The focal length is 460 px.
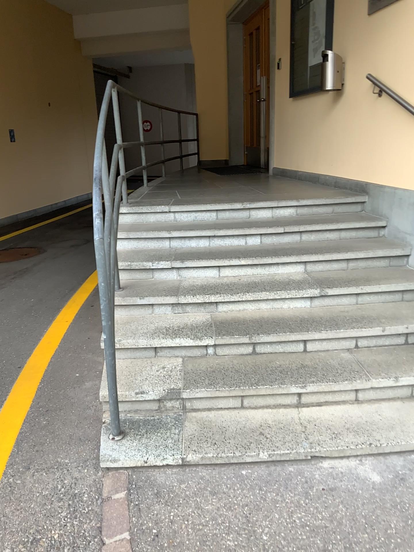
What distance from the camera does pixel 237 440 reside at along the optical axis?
2.16 meters

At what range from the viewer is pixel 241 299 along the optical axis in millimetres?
2943

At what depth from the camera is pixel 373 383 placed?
2.40 meters

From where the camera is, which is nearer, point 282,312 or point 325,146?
point 282,312

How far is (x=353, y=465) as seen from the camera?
2.06 metres

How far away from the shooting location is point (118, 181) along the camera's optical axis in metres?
3.47

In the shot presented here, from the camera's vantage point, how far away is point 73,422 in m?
2.47

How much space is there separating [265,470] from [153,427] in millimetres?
578

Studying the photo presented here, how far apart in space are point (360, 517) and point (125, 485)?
979 mm

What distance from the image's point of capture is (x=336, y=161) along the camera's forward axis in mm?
4273

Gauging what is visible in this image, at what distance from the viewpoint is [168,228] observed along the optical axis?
11.5ft

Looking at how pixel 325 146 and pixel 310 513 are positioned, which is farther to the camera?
pixel 325 146

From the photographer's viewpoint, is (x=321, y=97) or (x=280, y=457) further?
(x=321, y=97)

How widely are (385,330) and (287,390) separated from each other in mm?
771

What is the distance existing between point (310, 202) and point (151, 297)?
1759mm

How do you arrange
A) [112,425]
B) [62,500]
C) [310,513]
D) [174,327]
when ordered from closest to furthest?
1. [310,513]
2. [62,500]
3. [112,425]
4. [174,327]

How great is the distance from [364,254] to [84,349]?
211cm

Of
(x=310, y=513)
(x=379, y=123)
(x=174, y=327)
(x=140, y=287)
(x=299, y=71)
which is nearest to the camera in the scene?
(x=310, y=513)

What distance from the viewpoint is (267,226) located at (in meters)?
3.55

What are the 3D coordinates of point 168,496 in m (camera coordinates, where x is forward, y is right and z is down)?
(1.92, -0.16, 0.95)

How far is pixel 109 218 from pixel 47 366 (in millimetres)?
1094

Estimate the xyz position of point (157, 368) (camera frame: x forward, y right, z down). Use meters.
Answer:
(2.54, -0.27, 0.55)

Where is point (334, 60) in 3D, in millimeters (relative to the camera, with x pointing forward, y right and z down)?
(4121, 1152, -1885)
